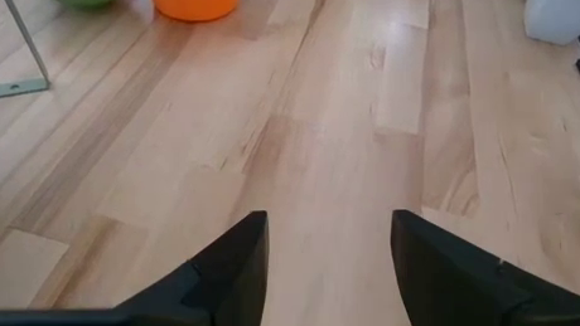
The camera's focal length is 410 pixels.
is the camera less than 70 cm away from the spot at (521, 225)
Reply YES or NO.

YES

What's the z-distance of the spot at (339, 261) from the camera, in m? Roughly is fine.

Around 0.29 m

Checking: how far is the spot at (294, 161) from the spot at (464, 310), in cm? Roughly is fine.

Around 28 cm

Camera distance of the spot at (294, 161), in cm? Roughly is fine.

Around 34 cm

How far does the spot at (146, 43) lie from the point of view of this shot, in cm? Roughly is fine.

Around 43 cm

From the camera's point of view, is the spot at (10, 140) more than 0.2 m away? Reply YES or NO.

YES

